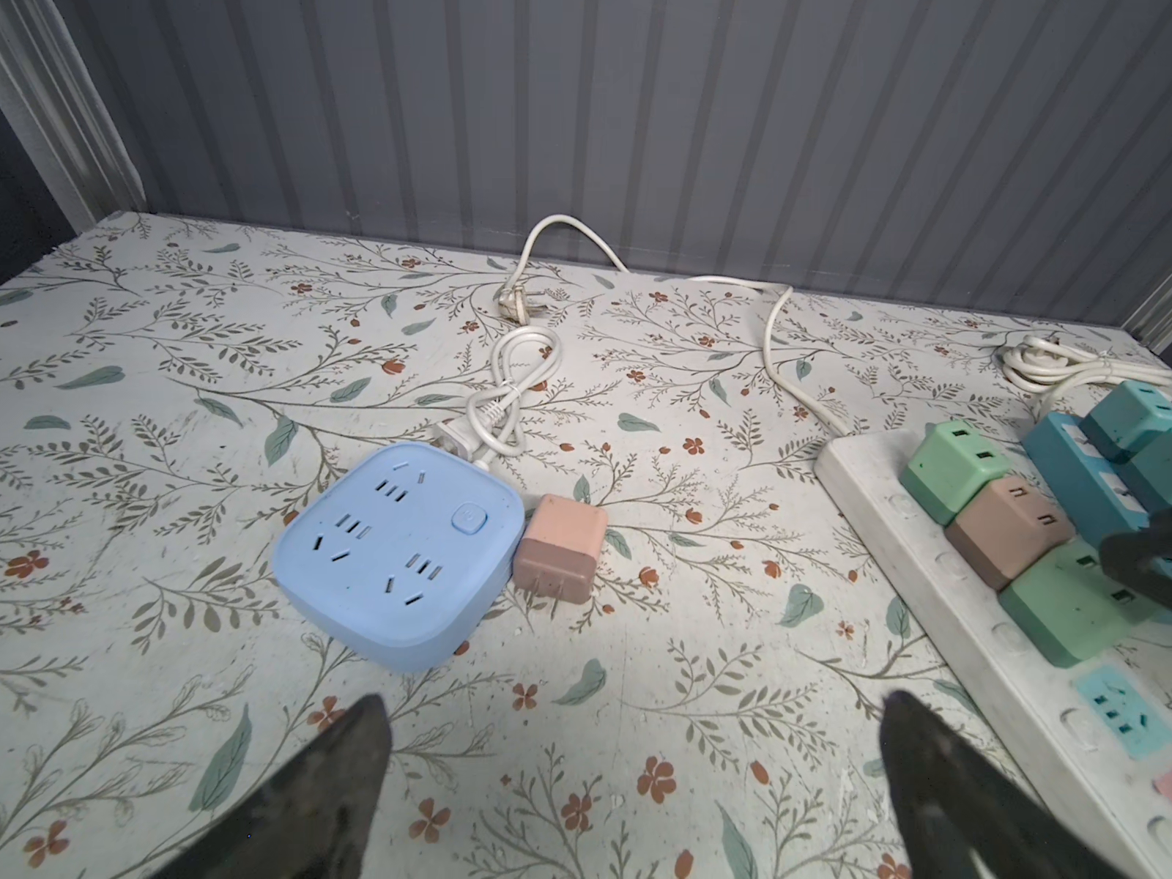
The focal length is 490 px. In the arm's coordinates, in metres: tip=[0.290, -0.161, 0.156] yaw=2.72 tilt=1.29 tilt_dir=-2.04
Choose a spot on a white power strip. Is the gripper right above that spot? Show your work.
White power strip: pixel (1094, 785)
Going straight down, the gripper lands at: (571, 871)
Offset right in the picture ≈ 0.223 m
Offset up in the picture ≈ 0.025 m
Picture right, in the arm's axes = (cos(yaw), sin(yaw)) = (cos(2.72), sin(2.72)) = (-0.912, 0.409)
Picture up, in the arm's axes = (-sin(yaw), cos(yaw)) = (-0.409, -0.912)
Move = offset right * picture right + offset up * picture up = 0.223 * (-0.912, 0.409) + 0.025 * (-0.409, -0.912) = (-0.214, 0.068) m
Target = tip + move = (0.290, -0.161) + (-0.214, 0.068) = (0.076, -0.093) m
Distance to move = sqrt((-0.214)^2 + 0.068^2) = 0.225 m
Lined up (within 0.02 m)? 0.225 >= 0.02, so no
